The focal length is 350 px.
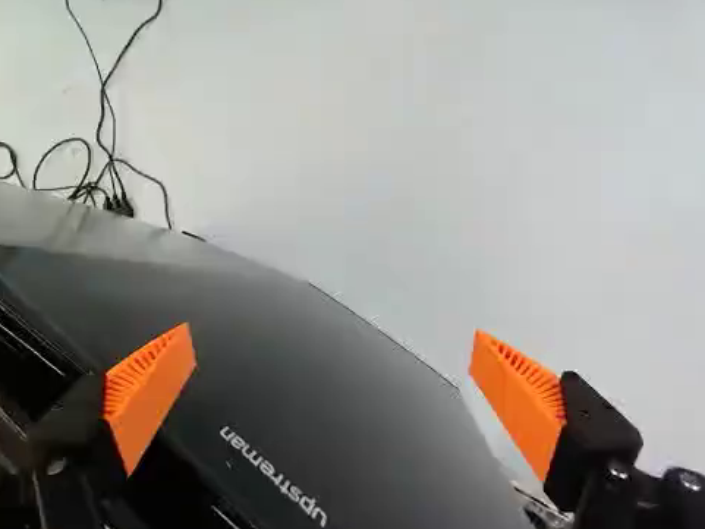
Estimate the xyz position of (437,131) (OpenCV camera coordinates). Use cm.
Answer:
(22.5, -35.4, 94.0)

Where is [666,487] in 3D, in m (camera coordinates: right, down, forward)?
(0.093, 0.066, 0.106)

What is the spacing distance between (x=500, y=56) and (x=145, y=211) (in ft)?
3.647

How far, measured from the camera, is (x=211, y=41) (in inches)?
42.33

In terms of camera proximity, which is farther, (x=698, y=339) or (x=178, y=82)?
(x=178, y=82)

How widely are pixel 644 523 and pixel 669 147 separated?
105.9 cm

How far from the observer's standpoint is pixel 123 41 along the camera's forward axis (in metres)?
1.131

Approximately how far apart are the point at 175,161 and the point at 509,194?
3.174 feet

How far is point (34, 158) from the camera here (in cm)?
115.0

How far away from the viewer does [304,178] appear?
0.986m

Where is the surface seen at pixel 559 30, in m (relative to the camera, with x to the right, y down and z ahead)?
(0.530, -0.604, 0.913)

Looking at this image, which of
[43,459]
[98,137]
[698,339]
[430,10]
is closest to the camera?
[43,459]

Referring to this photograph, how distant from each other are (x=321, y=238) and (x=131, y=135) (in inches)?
28.87

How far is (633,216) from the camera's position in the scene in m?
0.849

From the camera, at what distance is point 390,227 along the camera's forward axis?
93.4 centimetres

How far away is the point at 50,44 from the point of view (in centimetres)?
118.6

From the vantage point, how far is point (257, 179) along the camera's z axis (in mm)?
1009

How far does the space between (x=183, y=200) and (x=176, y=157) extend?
0.142 m

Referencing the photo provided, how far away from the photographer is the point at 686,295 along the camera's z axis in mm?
816

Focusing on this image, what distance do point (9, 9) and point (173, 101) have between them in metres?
0.906

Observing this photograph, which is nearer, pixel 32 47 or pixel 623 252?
pixel 623 252

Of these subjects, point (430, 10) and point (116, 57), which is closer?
point (430, 10)

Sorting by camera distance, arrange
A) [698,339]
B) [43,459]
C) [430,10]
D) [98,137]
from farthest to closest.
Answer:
[98,137]
[430,10]
[698,339]
[43,459]
